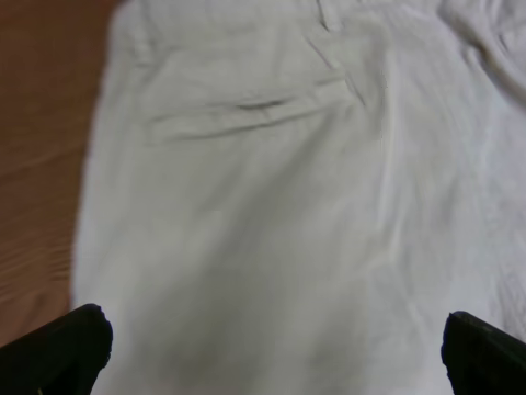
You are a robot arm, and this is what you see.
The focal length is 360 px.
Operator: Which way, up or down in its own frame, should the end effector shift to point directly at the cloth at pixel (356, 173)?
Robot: down
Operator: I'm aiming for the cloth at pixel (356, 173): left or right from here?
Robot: right
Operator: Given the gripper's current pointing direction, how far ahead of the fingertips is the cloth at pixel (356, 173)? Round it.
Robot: 16 centimetres
